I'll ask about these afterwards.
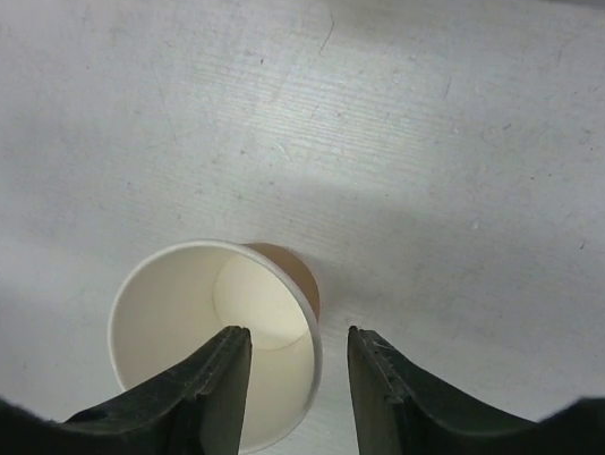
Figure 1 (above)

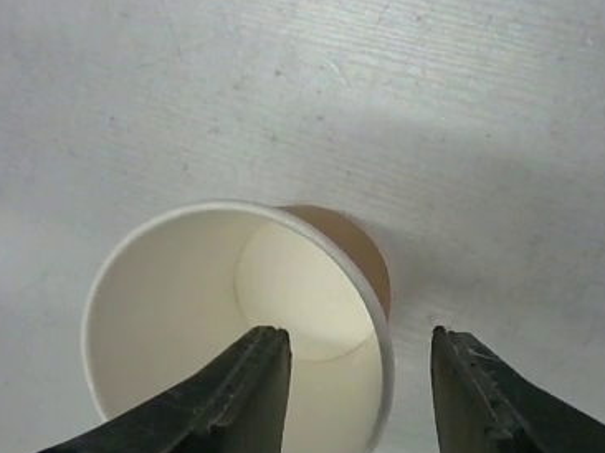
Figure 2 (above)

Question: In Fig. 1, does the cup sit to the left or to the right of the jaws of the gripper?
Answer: Left

